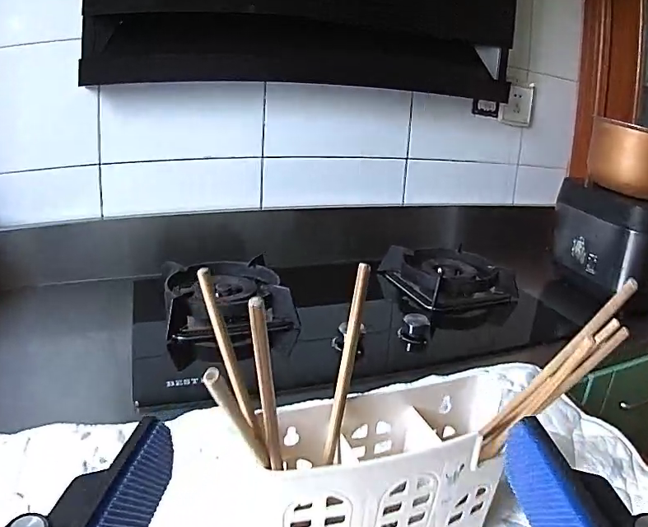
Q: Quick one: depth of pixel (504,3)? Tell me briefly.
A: 97.9 cm.
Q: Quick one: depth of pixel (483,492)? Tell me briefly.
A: 35.0 cm.
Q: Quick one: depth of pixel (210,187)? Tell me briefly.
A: 101.5 cm.
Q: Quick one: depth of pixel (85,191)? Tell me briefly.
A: 92.8 cm.
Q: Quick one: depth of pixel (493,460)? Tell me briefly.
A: 33.6 cm.
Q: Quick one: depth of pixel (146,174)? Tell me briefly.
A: 96.2 cm.
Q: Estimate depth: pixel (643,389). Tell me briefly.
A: 85.1 cm.
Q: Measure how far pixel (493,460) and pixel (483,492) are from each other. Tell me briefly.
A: Roughly 3.5 cm in a straight line.
